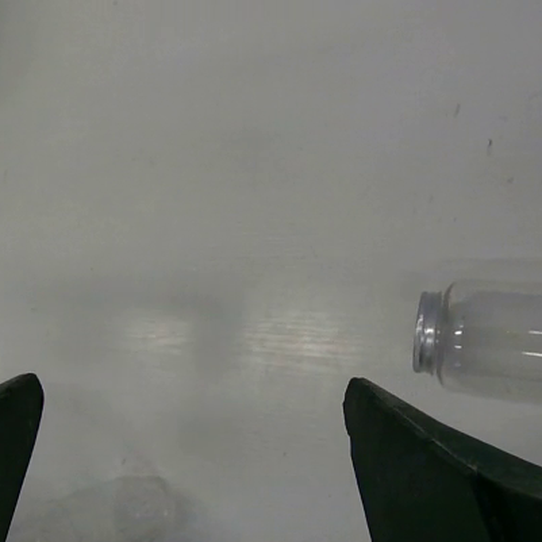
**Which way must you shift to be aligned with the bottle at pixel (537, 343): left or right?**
right

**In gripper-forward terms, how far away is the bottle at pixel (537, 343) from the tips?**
0.129 m

